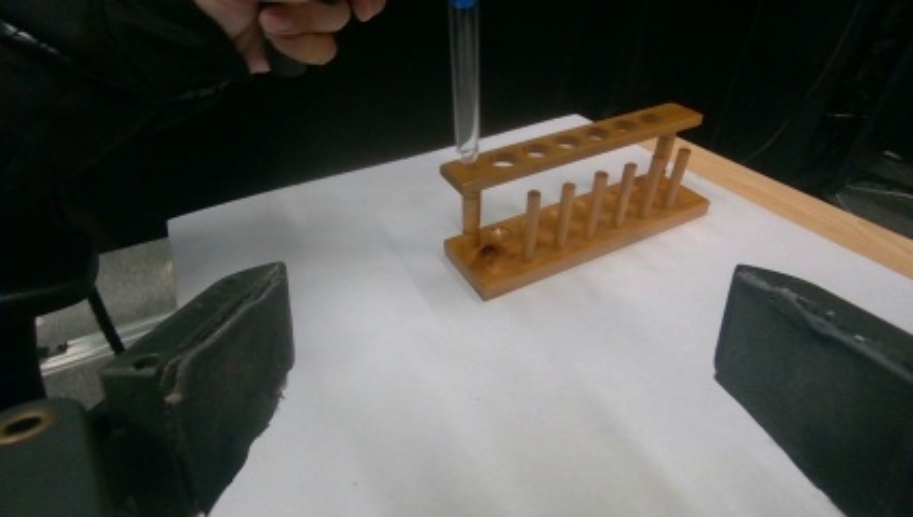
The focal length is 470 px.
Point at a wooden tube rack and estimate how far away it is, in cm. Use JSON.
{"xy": [524, 248], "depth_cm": 35.9}
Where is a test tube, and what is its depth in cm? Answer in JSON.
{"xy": [464, 93], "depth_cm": 25.7}
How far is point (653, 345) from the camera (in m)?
0.31
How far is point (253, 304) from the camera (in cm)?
7.6
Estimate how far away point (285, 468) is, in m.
0.25
